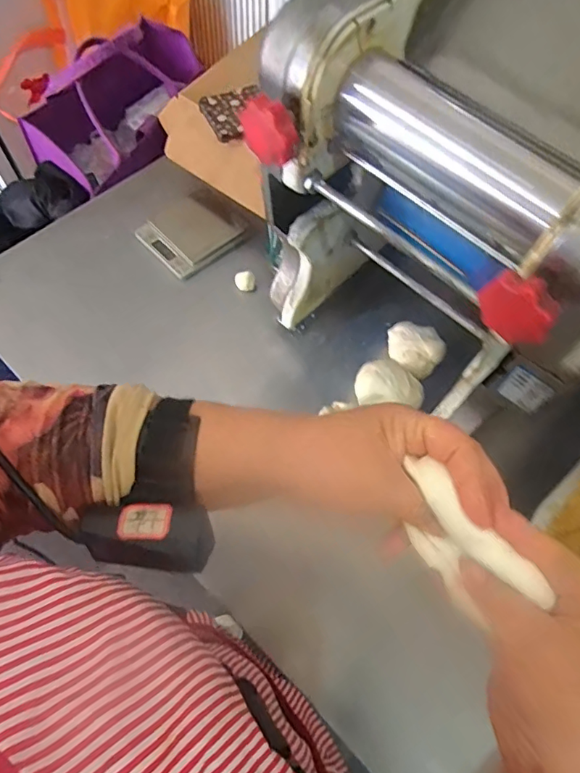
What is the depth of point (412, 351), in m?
0.588
